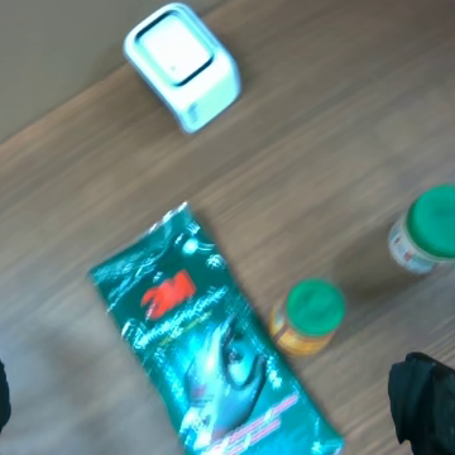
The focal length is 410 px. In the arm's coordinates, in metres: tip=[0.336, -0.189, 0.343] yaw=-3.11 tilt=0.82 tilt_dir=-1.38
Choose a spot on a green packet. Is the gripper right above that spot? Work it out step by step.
Green packet: at (243, 410)
Going straight down, the gripper lands at: (259, 378)
Offset right in the picture ≈ -0.017 m
Offset up in the picture ≈ -0.029 m
Picture right, in the arm's axes = (cos(yaw), sin(yaw)) = (cos(-3.11), sin(-3.11)) = (-1.000, -0.032)
Picture up, in the arm's axes = (-sin(yaw), cos(yaw)) = (0.032, -1.000)
Move = offset right × picture right + offset up × picture up = -0.017 × (-1.000, -0.032) + (-0.029) × (0.032, -1.000) = (0.016, 0.030) m
Goal = tip + move = (0.336, -0.189) + (0.016, 0.030) = (0.352, -0.159) m
Distance to move = √(0.016² + 0.030²) = 0.034 m
Lined up (within 0.02 m)? 0.034 ≥ 0.02, so no
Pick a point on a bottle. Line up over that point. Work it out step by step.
Bottle: at (441, 229)
Going straight down, the gripper lands at: (259, 378)
Offset right in the picture ≈ 0.169 m
Offset up in the picture ≈ 0.126 m
Picture right, in the arm's axes = (cos(yaw), sin(yaw)) = (cos(-3.11), sin(-3.11)) = (-1.000, -0.032)
Picture up, in the arm's axes = (-sin(yaw), cos(yaw)) = (0.032, -1.000)
Move = offset right × picture right + offset up × picture up = 0.169 × (-1.000, -0.032) + 0.126 × (0.032, -1.000) = (-0.165, -0.131) m
Goal = tip + move = (0.336, -0.189) + (-0.165, -0.131) = (0.171, -0.320) m
Distance to move = √((-0.165)² + (-0.131)²) = 0.211 m
Lined up already (within 0.02 m)? 0.211 ≥ 0.02, so no
